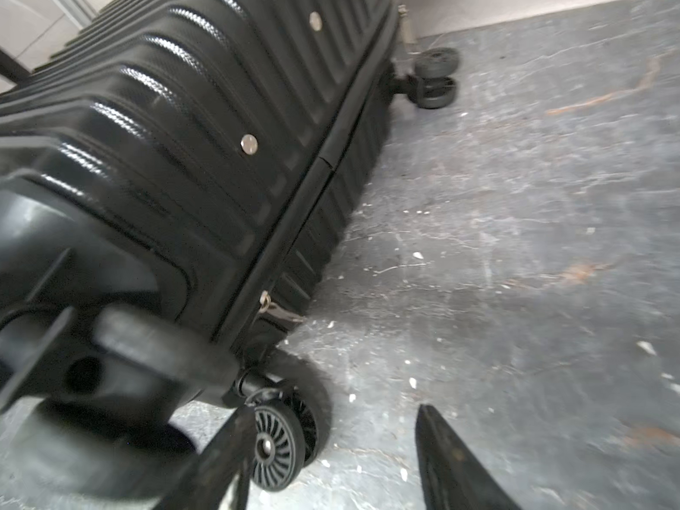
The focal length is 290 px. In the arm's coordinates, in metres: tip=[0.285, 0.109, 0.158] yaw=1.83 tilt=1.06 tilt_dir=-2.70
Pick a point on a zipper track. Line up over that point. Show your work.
Zipper track: pixel (298, 207)
Spot straight below the gripper: (406, 436)
Error right in the image ≈ -0.050 m
Error up in the image ≈ 0.131 m
Image right, in the arm's axes = (cos(yaw), sin(yaw)) = (cos(1.83), sin(1.83)) = (-0.256, 0.967)
Image up, in the arm's axes = (-sin(yaw), cos(yaw)) = (-0.967, -0.256)
Move = error right × image right + error up × image up = -0.050 × (-0.256, 0.967) + 0.131 × (-0.967, -0.256) = (-0.114, -0.082) m
Target = tip + move = (0.285, 0.109) + (-0.114, -0.082) = (0.171, 0.027) m
Distance to move = √((-0.114)² + (-0.082)²) = 0.140 m
Lined up before the move (within 0.02 m)? 0.140 ≥ 0.02, so no
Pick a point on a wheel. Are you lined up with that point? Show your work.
Wheel: pixel (276, 445)
Spot straight below the gripper: (406, 436)
Error right in the image ≈ -0.083 m
Error up in the image ≈ -0.006 m
Image right, in the arm's axes = (cos(yaw), sin(yaw)) = (cos(1.83), sin(1.83)) = (-0.256, 0.967)
Image up, in the arm's axes = (-sin(yaw), cos(yaw)) = (-0.967, -0.256)
Move = error right × image right + error up × image up = -0.083 × (-0.256, 0.967) + (-0.006) × (-0.967, -0.256) = (0.027, -0.079) m
Target = tip + move = (0.285, 0.109) + (0.027, -0.079) = (0.312, 0.030) m
Distance to move = √(0.027² + (-0.079)²) = 0.083 m
Lined up (within 0.02 m)? 0.083 ≥ 0.02, so no
